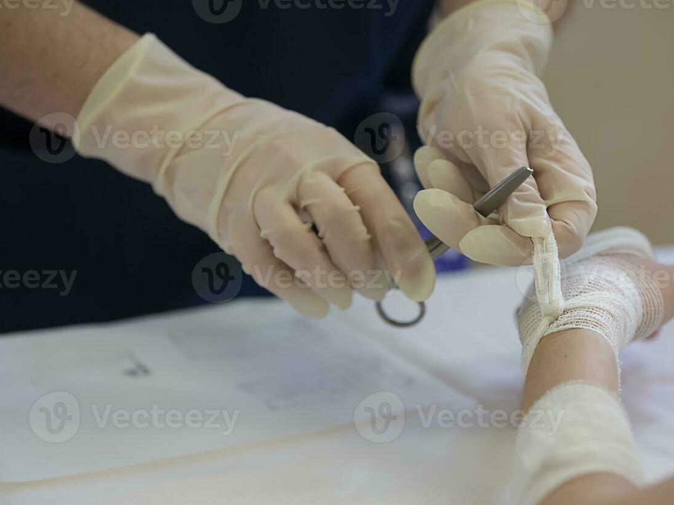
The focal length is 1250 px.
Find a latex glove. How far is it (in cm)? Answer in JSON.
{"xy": [256, 181], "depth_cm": 59.7}
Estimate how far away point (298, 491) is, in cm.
54.3
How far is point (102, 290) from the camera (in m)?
0.770
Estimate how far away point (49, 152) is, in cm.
72.3
